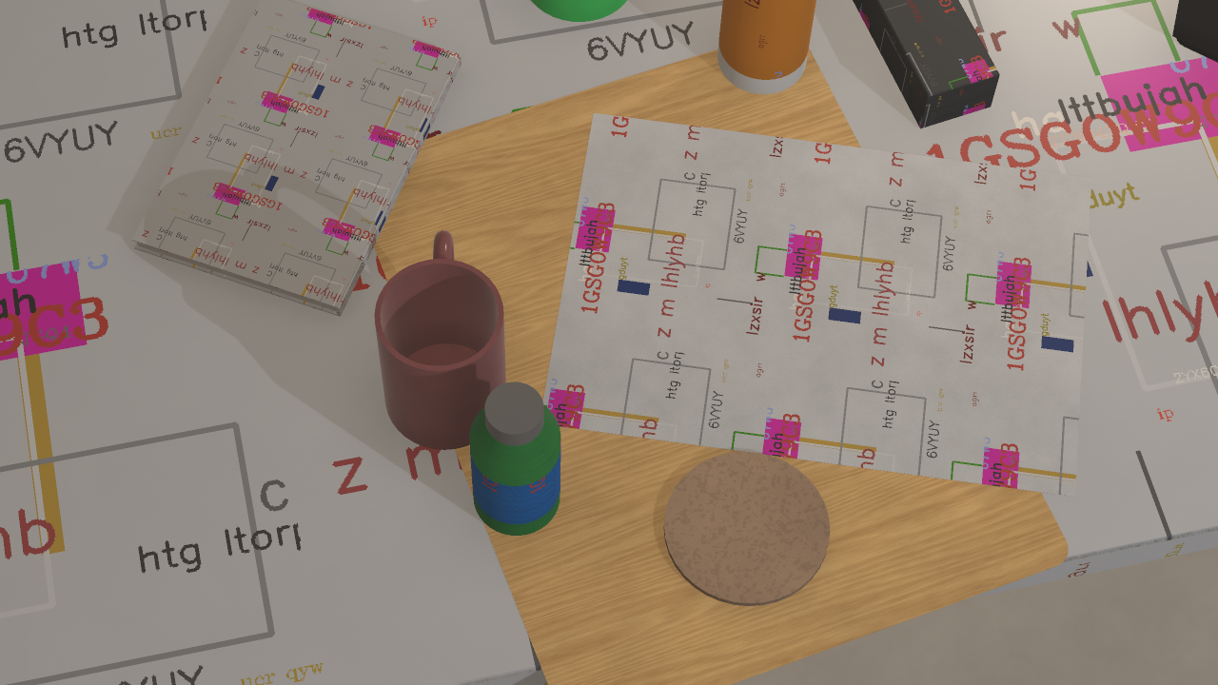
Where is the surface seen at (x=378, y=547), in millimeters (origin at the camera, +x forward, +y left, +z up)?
(1292, 124, -110)

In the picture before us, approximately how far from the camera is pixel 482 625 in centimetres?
127.1

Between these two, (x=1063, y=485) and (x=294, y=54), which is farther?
(x=294, y=54)

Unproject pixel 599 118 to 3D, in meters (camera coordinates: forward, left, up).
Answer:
(1.429, 0.005, 0.133)

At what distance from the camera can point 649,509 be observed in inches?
51.41

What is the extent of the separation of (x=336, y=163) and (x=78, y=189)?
0.495ft

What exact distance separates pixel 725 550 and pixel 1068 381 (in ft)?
0.731

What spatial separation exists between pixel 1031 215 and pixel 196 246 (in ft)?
1.586

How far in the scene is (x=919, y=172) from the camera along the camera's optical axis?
4.642 feet

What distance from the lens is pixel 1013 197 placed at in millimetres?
1408

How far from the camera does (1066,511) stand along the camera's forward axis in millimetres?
1311

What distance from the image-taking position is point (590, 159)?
4.641ft

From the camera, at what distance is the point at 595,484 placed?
51.67 inches

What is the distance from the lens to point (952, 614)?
77.04 inches

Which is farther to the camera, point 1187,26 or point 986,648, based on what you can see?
point 986,648

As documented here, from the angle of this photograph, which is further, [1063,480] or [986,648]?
[986,648]

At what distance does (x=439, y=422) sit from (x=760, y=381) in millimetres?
185
